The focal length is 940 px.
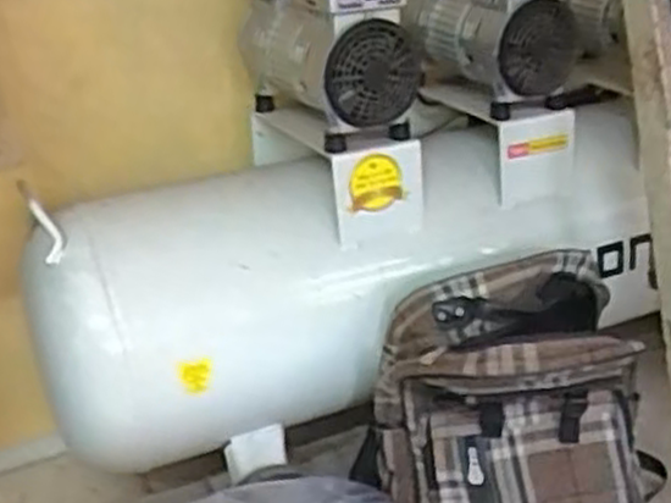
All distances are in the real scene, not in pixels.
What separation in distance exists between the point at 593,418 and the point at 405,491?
0.789ft

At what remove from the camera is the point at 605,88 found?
132.9 centimetres

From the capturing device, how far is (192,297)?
1.065m

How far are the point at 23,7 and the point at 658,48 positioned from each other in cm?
78.2

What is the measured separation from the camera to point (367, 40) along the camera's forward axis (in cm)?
104.3

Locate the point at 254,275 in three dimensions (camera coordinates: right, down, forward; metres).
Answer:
(-0.093, 0.028, 1.092)

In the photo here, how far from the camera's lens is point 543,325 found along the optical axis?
1073 mm

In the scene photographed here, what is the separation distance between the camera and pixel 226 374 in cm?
109.1

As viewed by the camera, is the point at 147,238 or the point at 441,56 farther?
the point at 441,56

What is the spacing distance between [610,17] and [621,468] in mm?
577

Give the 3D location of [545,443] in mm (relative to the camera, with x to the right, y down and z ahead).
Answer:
(250, 229, 1097)

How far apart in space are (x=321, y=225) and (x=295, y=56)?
200mm

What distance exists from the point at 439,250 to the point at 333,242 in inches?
6.39

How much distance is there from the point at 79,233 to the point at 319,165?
30.8cm

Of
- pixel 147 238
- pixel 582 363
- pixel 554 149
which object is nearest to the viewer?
pixel 582 363

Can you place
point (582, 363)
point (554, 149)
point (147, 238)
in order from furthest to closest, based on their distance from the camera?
1. point (554, 149)
2. point (147, 238)
3. point (582, 363)

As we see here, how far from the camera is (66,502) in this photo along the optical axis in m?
1.380

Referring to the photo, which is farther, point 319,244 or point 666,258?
point 319,244

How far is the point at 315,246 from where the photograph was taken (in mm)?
1138

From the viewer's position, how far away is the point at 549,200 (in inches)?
48.56

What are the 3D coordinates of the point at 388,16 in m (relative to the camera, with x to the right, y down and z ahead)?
(0.058, -0.255, 1.030)

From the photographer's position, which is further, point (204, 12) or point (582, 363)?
point (204, 12)

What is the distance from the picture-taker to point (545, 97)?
115.7cm
